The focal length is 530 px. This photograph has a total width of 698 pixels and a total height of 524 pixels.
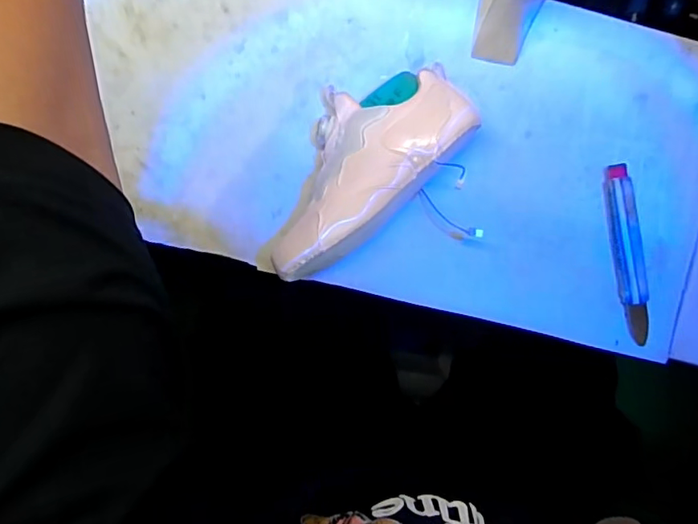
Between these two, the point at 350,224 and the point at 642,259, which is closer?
the point at 350,224

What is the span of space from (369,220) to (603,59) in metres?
0.268

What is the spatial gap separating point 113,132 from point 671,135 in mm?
506

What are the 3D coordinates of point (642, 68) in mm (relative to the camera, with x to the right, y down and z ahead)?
(269, -177, 488)

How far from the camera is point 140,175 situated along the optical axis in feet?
1.534

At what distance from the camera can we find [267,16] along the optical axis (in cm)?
46.6

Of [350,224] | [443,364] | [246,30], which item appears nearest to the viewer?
[350,224]

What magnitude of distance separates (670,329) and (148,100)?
1.731ft

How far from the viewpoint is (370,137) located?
1.367ft

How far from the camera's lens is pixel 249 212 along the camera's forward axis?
475 millimetres

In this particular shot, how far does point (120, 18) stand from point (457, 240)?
35.3cm

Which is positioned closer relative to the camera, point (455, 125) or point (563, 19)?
point (455, 125)

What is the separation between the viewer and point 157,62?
463 millimetres

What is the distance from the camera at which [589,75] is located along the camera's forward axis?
1.580ft

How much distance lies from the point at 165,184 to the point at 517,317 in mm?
343

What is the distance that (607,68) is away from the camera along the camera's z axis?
482 mm

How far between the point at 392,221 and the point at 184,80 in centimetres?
22.0

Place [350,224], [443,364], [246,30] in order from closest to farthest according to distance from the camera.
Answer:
[350,224]
[246,30]
[443,364]

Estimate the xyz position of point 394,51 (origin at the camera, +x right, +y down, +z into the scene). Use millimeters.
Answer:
(41, -187, 475)

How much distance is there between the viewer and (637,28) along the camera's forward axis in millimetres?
486

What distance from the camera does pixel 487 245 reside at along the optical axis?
491 millimetres

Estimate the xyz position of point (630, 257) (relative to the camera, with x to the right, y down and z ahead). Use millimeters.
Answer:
(258, -4, 490)
